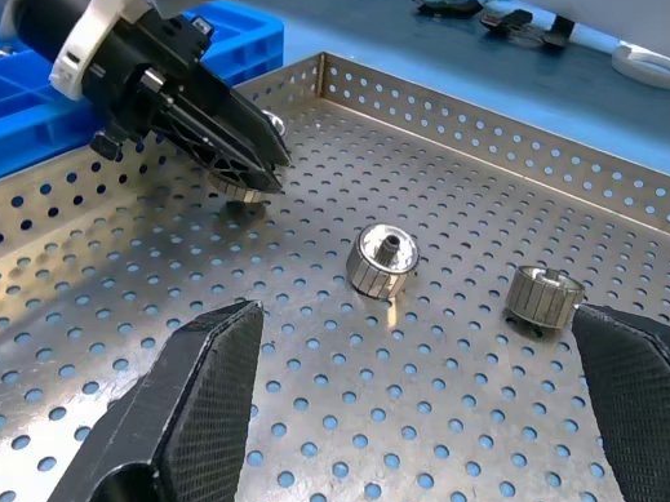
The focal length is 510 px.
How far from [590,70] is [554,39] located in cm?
7.4

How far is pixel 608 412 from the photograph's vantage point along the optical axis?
0.280 ft

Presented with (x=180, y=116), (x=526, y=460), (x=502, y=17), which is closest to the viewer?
(x=526, y=460)

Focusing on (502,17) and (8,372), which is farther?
(502,17)

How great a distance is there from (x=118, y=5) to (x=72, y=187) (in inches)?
3.97

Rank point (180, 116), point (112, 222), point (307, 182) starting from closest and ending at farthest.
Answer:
point (180, 116) < point (112, 222) < point (307, 182)

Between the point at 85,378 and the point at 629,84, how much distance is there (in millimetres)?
618

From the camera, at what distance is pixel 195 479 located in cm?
6.7

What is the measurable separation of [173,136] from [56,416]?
0.466ft

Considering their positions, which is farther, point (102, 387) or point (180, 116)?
point (180, 116)

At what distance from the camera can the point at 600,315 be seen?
0.09m

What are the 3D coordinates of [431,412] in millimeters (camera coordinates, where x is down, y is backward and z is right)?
(70, -215, 42)

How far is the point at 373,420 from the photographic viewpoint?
8.27 inches

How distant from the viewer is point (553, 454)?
20.5cm

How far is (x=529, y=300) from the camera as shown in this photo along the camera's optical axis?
0.790 feet

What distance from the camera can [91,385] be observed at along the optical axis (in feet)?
0.69

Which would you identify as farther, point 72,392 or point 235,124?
point 235,124

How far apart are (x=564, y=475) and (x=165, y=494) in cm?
19.0

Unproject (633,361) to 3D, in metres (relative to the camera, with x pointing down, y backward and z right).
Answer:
(0.018, -0.079, 0.048)

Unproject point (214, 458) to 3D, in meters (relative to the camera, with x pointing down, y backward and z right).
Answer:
(0.030, -0.074, -0.018)

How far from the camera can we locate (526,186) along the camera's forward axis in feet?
1.21

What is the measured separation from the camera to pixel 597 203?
0.36 metres

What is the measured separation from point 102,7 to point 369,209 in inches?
6.90
